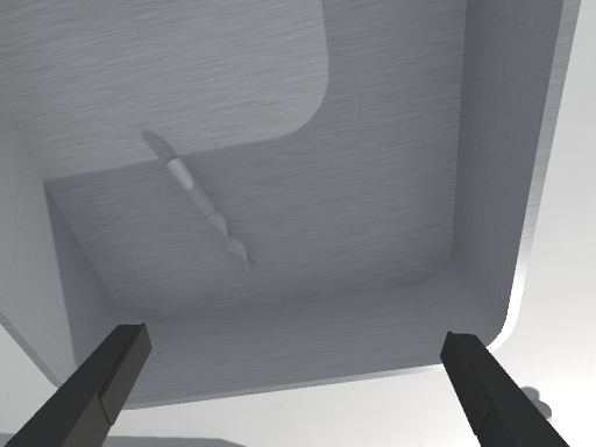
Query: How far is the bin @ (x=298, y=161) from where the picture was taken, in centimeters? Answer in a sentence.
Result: The range from the camera to the bin @ (x=298, y=161) is 15.3 centimeters.
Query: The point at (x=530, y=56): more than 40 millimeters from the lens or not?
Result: Yes.
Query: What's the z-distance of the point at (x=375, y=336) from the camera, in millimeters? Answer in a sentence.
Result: The point at (x=375, y=336) has a depth from the camera of 164 millimeters.
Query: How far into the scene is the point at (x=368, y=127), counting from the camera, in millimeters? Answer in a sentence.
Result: The point at (x=368, y=127) sits 146 millimeters from the camera.
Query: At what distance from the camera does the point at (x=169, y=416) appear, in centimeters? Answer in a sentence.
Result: The distance between the lens and the point at (x=169, y=416) is 25.3 centimeters.
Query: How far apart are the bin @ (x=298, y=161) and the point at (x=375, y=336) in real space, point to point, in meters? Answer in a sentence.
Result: The estimated distance from the point at (x=375, y=336) to the bin @ (x=298, y=161) is 0.094 meters.
